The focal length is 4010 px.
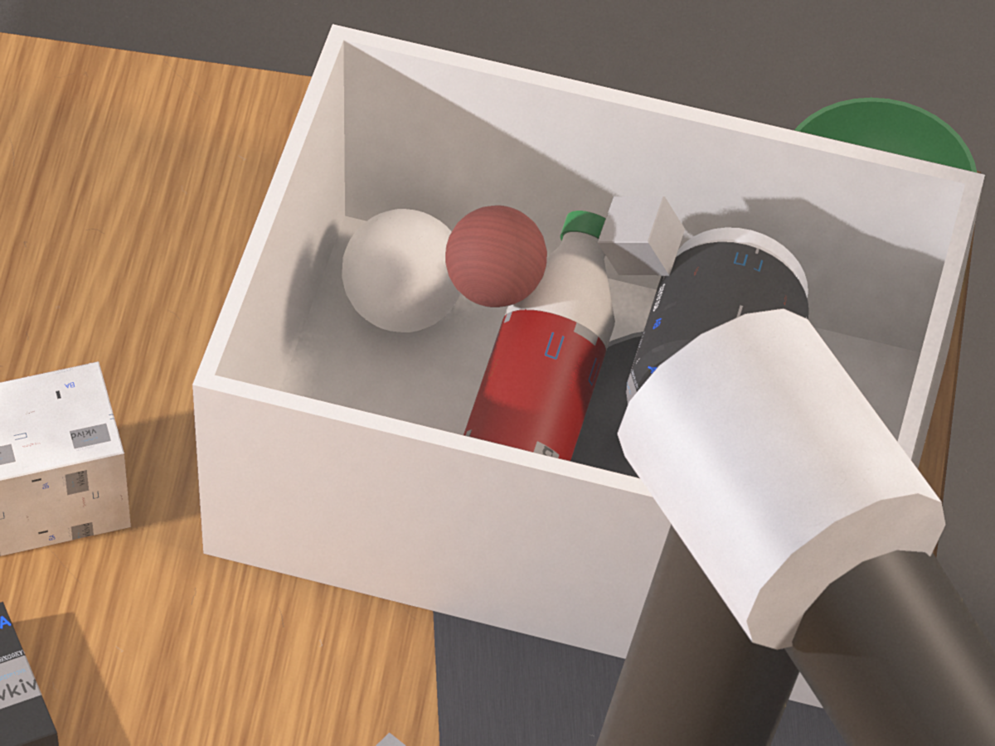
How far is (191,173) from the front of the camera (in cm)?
244.0

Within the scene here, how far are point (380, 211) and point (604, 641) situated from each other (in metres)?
0.323

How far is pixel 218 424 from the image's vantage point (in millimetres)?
2170

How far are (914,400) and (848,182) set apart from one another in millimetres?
168

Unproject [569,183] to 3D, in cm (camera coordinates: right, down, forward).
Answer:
(4.2, -11.0, 233.4)

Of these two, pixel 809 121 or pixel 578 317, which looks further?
pixel 809 121

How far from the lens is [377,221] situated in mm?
2336

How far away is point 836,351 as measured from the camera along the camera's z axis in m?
2.373

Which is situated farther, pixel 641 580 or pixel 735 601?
pixel 641 580

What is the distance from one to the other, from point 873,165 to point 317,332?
0.353 meters

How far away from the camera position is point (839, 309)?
2361mm

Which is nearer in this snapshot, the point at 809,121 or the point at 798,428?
the point at 798,428

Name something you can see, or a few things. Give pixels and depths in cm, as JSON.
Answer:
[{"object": "ball", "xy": [400, 271], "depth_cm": 231.7}, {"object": "bottle", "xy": [550, 351], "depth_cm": 222.6}]

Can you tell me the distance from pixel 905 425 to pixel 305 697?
1.215ft

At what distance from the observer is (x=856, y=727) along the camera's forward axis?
1.640 metres

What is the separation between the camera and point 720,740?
1.717 m

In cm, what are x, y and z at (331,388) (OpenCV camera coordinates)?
(-9.7, 0.9, 234.8)

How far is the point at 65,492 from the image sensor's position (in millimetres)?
2247
